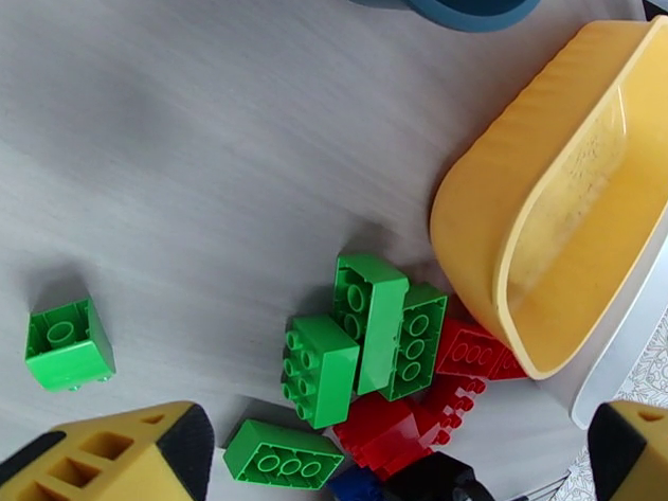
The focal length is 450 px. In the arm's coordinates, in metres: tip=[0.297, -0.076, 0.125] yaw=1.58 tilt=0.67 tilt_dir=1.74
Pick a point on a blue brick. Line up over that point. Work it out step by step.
Blue brick: pixel (360, 490)
Spot straight below the gripper: (217, 256)
Offset right in the picture ≈ 0.053 m
Offset up in the picture ≈ -0.187 m
Picture right, in the arm's axes = (cos(yaw), sin(yaw)) = (cos(1.58), sin(1.58)) = (-0.009, 1.000)
Picture up, in the arm's axes = (-sin(yaw), cos(yaw)) = (-1.000, -0.009)
Move = offset right · picture right + offset up · picture up = 0.053 · (-0.009, 1.000) + (-0.187) · (-1.000, -0.009) = (0.187, 0.055) m
New position = tip + move = (0.297, -0.076) + (0.187, 0.055) = (0.484, -0.021) m
Length of the move = √(0.187² + 0.055²) = 0.195 m
Already lined up (within 0.02 m)? 0.195 ≥ 0.02, so no
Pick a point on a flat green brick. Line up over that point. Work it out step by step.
Flat green brick: pixel (283, 453)
Spot straight below the gripper: (217, 256)
Offset right in the picture ≈ 0.007 m
Offset up in the picture ≈ -0.115 m
Picture right, in the arm's axes = (cos(yaw), sin(yaw)) = (cos(1.58), sin(1.58)) = (-0.009, 1.000)
Picture up, in the arm's axes = (-sin(yaw), cos(yaw)) = (-1.000, -0.009)
Move = offset right · picture right + offset up · picture up = 0.007 · (-0.009, 1.000) + (-0.115) · (-1.000, -0.009) = (0.115, 0.008) m
New position = tip + move = (0.297, -0.076) + (0.115, 0.008) = (0.412, -0.068) m
Length of the move = √(0.115² + 0.008²) = 0.115 m
Already lined up (within 0.02 m)? 0.115 ≥ 0.02, so no
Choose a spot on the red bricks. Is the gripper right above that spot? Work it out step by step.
Red bricks: pixel (410, 423)
Spot straight below the gripper: (217, 256)
Offset right in the picture ≈ 0.083 m
Offset up in the picture ≈ -0.122 m
Picture right, in the arm's axes = (cos(yaw), sin(yaw)) = (cos(1.58), sin(1.58)) = (-0.009, 1.000)
Picture up, in the arm's axes = (-sin(yaw), cos(yaw)) = (-1.000, -0.009)
Move = offset right · picture right + offset up · picture up = 0.083 · (-0.009, 1.000) + (-0.122) · (-1.000, -0.009) = (0.121, 0.084) m
New position = tip + move = (0.297, -0.076) + (0.121, 0.084) = (0.418, 0.008) m
Length of the move = √(0.121² + 0.084²) = 0.147 m
Lined up (within 0.02 m)? 0.147 ≥ 0.02, so no
